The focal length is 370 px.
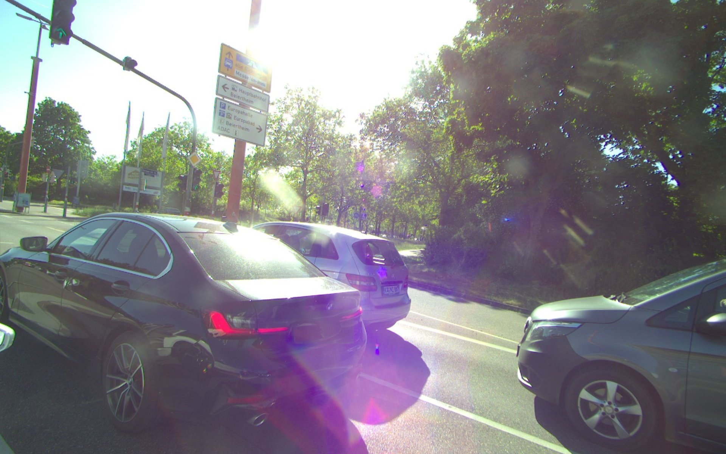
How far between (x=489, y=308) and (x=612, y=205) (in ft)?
26.8

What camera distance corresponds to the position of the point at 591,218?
51.9 feet

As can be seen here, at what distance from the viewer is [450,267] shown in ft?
54.3

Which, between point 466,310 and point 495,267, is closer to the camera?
point 466,310

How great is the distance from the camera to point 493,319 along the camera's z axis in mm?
8969

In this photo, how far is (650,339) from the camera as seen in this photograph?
3177 mm

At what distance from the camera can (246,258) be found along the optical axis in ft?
9.46

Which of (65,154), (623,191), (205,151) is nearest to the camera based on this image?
(623,191)

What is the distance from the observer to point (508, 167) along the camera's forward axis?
1202cm

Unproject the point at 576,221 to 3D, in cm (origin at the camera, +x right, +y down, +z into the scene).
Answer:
(925, -68, 1633)

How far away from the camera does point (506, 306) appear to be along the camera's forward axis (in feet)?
36.1

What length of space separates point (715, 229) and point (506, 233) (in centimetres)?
716

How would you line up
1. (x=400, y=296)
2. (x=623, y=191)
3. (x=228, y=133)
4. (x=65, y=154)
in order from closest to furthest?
(x=400, y=296), (x=228, y=133), (x=623, y=191), (x=65, y=154)

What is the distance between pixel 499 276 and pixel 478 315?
5.83 meters

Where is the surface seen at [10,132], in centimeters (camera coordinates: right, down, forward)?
(-5210, -1480, 5482)

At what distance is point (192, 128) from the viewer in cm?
4009

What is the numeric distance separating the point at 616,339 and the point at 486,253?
1231 cm

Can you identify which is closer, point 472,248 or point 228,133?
point 228,133

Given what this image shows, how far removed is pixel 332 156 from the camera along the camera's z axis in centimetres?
3358

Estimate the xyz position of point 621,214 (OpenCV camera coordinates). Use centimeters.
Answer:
(1017, -87, 1481)

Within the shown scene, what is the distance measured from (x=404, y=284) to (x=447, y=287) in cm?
742

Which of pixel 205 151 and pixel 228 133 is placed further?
pixel 205 151

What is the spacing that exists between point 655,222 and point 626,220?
0.88 metres
